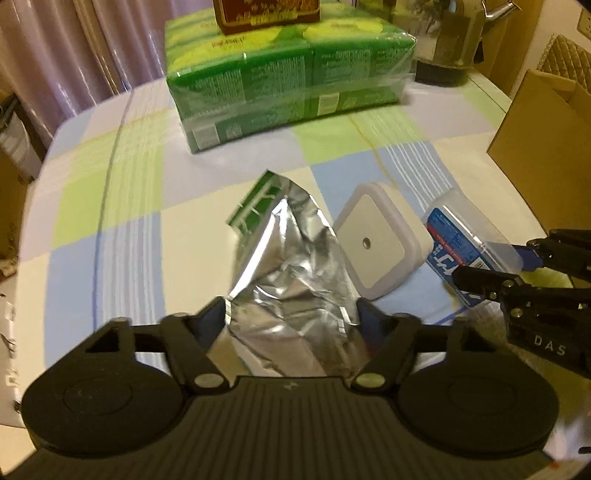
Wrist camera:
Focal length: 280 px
If I'm looking through this camera, how far away is the spot at pixel <435, 337>?
1: 0.047 metres
2: 0.084 metres
3: 0.150 metres
4: 0.268 metres
2
Is the spot at pixel <476, 254> less than 0.083 metres from the camera?
1: No
2: Yes
1
Is the spot at pixel <226, 151> more distant from the camera than 0.1 metres?
1: Yes
2: No
1
